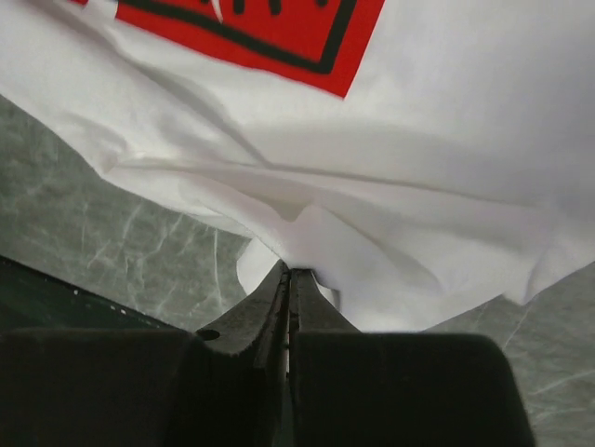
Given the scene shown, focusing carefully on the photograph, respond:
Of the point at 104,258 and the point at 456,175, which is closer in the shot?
the point at 456,175

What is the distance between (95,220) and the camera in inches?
11.25

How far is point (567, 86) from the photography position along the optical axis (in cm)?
15.8

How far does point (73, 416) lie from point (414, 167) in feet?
0.61

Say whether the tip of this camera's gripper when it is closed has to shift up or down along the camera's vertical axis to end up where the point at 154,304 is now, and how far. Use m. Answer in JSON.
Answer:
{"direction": "down", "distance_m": 0.054}

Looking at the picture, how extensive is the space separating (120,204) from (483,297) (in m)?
0.26

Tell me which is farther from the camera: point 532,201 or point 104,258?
point 104,258

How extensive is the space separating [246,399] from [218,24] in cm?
17.8

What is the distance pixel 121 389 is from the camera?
0.100ft

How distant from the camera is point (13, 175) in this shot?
287 millimetres

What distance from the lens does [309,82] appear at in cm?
18.5

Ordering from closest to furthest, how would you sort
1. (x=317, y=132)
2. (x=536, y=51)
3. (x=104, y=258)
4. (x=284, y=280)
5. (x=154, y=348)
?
(x=154, y=348), (x=284, y=280), (x=536, y=51), (x=317, y=132), (x=104, y=258)

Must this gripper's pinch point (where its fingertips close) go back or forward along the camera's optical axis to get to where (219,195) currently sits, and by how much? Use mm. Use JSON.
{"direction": "forward", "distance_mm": 45}

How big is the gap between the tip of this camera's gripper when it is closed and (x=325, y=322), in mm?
68

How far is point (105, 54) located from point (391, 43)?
0.15m

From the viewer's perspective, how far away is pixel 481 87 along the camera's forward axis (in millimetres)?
166

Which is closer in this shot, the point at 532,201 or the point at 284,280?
the point at 284,280

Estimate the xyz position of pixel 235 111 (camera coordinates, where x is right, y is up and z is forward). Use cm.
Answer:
(-3.9, 6.1, 20.2)

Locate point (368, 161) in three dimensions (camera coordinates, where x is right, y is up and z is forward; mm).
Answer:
(34, 32, 196)

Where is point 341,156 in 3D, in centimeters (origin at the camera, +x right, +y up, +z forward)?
(2.0, 3.5, 19.9)

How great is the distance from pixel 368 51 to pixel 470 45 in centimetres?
4.5

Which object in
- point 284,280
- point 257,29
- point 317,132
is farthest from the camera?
point 317,132

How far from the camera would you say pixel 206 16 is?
0.583ft

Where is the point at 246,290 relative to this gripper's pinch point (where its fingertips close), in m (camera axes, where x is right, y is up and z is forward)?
(-0.038, -0.032, 0.120)

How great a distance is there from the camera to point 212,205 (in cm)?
19.5

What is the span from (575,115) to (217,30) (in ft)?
0.57

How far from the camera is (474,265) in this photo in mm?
201
